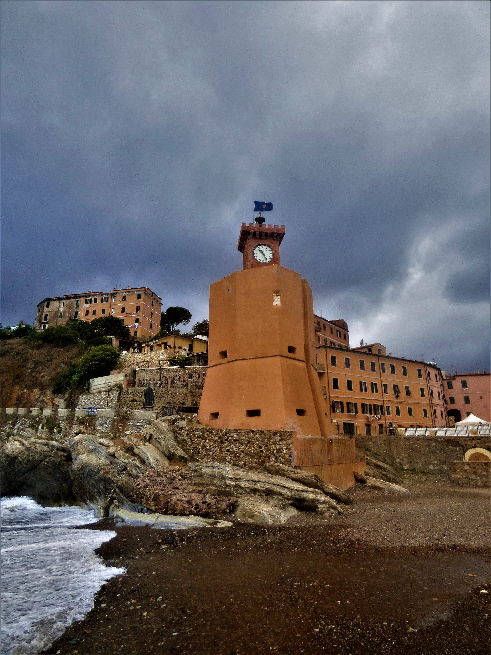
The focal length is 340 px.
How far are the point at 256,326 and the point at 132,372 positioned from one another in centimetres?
1205

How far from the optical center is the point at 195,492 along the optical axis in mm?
13906

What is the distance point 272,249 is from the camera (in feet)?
73.9

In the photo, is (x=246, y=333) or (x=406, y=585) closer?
(x=406, y=585)

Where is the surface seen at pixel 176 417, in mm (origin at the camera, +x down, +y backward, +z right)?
(5191, -19812, -3970)

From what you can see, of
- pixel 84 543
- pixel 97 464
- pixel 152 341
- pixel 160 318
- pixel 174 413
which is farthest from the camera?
pixel 160 318

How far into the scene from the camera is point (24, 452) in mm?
24484

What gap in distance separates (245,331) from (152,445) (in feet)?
26.0

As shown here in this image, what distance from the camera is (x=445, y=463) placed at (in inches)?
995

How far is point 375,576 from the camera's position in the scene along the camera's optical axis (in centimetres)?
816

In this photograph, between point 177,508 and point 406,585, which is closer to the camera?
point 406,585

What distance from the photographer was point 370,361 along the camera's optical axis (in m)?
36.5

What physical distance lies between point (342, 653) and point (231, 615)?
2132mm

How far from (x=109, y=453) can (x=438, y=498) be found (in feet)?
59.5

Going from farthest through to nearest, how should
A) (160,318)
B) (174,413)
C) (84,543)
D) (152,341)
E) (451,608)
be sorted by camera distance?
(160,318), (152,341), (174,413), (84,543), (451,608)

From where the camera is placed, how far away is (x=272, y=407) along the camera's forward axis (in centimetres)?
1727

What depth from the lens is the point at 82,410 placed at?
25.0m

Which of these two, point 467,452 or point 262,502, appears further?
point 467,452

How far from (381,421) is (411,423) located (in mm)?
4325

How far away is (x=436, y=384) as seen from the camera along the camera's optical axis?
42281 millimetres

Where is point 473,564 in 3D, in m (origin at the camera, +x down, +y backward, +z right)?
(6.31, -9.16, 6.08)

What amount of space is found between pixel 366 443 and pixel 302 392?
12835 millimetres

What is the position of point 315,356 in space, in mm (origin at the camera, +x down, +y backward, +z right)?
(1912, -22719, 4628)
